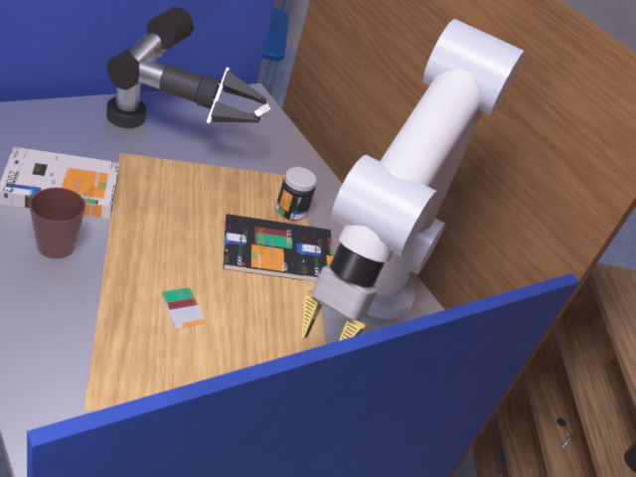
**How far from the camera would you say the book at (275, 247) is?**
~147 centimeters

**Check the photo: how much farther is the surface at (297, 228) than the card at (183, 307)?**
~22 centimeters

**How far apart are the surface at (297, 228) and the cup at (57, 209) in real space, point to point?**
~46 centimeters

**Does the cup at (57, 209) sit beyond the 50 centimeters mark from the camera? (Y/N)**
Y

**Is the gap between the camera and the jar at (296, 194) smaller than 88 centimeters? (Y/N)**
N

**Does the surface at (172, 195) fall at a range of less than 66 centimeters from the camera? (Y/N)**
N

